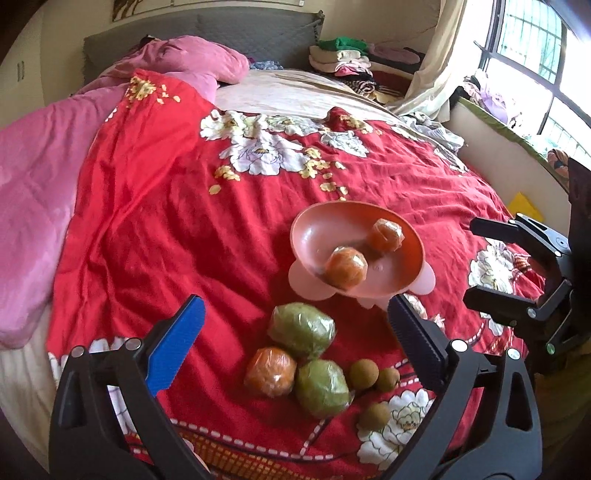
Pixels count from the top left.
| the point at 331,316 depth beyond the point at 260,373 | 6.2cm. |
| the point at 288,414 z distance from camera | 13.6cm. |
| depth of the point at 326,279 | 21.2cm. |
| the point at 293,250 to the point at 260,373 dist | 12.2cm. |
